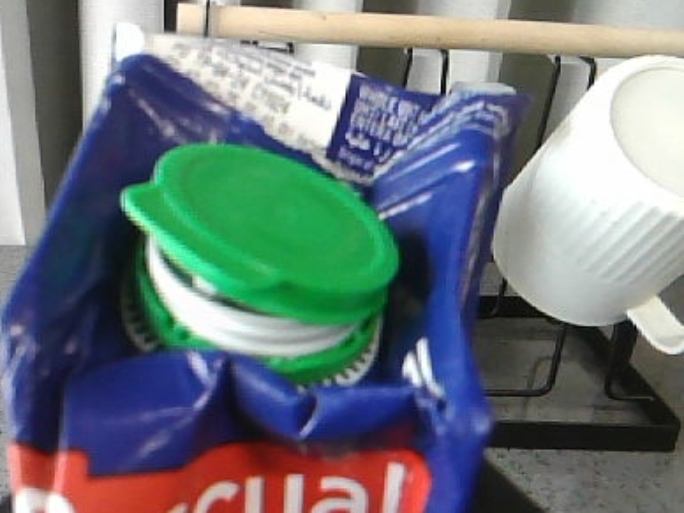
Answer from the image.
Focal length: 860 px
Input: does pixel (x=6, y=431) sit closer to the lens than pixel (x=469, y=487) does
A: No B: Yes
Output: A: No
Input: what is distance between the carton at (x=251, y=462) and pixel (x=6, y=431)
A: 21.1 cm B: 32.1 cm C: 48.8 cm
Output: B: 32.1 cm
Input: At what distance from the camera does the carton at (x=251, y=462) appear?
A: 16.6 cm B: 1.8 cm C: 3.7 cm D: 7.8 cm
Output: D: 7.8 cm
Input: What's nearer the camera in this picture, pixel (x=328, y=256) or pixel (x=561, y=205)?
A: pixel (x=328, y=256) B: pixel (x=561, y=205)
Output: A: pixel (x=328, y=256)
